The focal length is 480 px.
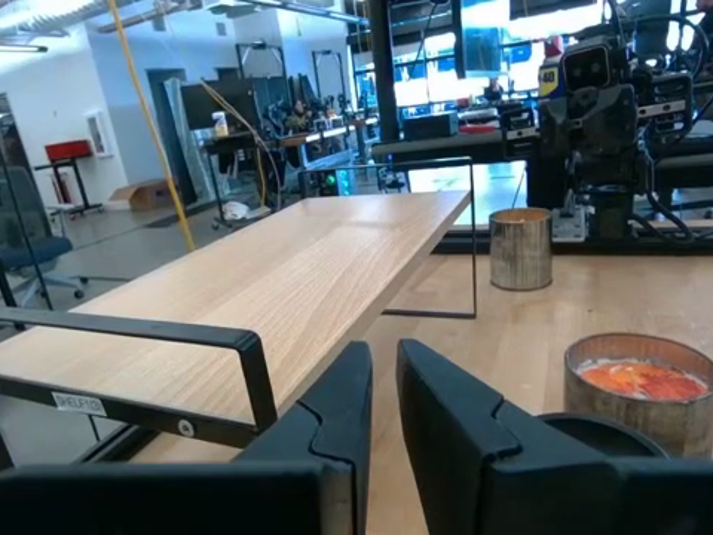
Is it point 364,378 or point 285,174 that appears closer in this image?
point 364,378

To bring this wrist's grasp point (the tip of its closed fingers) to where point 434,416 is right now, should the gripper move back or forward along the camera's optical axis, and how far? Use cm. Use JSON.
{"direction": "back", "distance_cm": 3.2}

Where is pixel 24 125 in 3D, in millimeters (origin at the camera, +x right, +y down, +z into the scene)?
(-3593, -1535, 5000)

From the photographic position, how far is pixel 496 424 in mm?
67

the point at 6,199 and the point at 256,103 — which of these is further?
the point at 256,103

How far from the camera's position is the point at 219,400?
0.184m

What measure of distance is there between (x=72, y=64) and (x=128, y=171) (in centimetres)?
122.0

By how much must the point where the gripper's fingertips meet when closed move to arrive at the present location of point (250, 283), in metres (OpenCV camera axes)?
(-0.075, -0.010, 0.206)

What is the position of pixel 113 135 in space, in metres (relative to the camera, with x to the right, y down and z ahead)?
(-2.697, -1.458, 5.195)

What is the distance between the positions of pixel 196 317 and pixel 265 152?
4.328m

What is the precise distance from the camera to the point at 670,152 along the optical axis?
0.934 metres

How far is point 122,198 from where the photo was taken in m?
5.346

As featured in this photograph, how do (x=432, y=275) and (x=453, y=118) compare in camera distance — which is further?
(x=453, y=118)

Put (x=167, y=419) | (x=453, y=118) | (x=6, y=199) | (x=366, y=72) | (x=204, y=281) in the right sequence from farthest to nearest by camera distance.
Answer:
(x=366, y=72) → (x=6, y=199) → (x=453, y=118) → (x=204, y=281) → (x=167, y=419)

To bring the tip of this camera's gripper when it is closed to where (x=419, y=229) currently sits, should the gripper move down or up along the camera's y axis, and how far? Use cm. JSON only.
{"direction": "up", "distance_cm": 5.0}

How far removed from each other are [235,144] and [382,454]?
4.493m

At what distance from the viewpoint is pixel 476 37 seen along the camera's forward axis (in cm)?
105.3

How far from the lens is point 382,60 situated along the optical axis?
1.108 meters

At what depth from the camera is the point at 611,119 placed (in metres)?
0.506

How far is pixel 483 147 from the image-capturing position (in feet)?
3.422

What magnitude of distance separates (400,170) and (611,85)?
61.7cm

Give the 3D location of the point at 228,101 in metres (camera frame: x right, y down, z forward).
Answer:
(-1.214, -1.558, 4.477)

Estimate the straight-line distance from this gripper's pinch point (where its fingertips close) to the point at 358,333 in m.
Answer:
0.138

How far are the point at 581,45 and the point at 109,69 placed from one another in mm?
5671

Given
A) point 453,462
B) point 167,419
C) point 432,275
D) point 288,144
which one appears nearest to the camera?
point 453,462

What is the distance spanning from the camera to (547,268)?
0.620 m

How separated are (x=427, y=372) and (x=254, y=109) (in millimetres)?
4650
